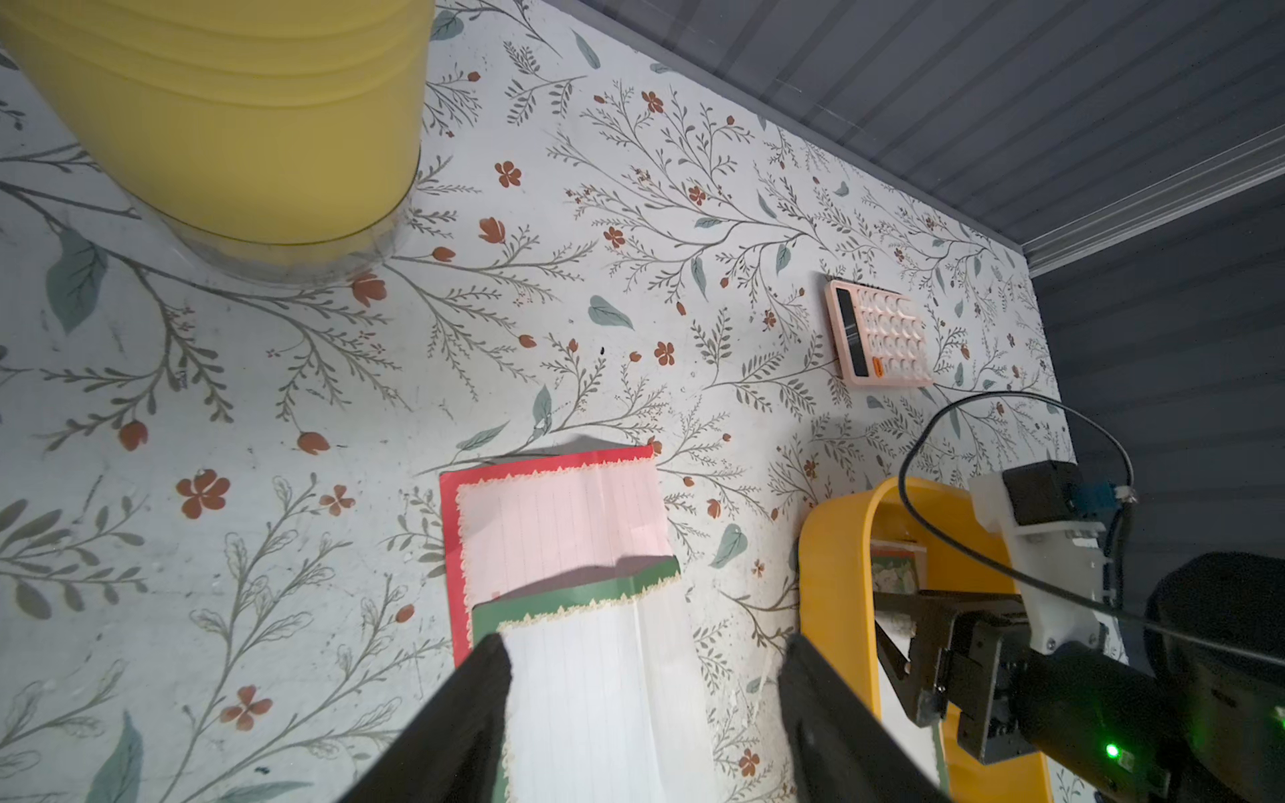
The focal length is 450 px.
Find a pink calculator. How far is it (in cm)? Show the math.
Pixel: (881, 336)
Opposite edges: (872, 287), (886, 385)
Size in the image = sqrt((886 - 872)**2 + (385 - 287)**2) = 99 px
Real size ~ 8.5 cm
Distance from the camera = focal length * real size / size in the image = 450 * 8.5 / 99 = 38.6 cm
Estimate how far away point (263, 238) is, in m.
0.164
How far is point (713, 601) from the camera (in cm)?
27.5
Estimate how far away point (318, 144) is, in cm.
13.5
